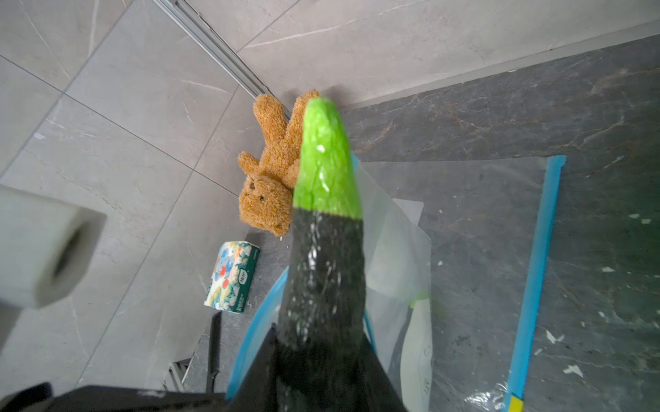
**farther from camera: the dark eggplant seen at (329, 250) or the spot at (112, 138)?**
The spot at (112, 138).

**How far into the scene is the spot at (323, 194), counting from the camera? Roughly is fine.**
3 inches.

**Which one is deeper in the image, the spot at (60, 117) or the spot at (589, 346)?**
The spot at (60, 117).

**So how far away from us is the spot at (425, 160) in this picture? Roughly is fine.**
15 inches.

